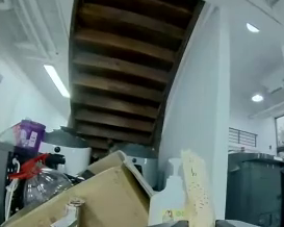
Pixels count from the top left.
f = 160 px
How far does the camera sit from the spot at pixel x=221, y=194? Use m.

0.721 metres, roughly.

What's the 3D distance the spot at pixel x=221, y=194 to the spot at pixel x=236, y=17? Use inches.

I get 65.4 inches.

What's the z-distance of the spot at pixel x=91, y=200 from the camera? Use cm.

48.2 centimetres, roughly.

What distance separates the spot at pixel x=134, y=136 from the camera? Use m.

2.635 metres.

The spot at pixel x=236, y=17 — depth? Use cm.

Roughly 131.8 centimetres from the viewpoint.

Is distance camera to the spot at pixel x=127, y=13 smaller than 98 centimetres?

No

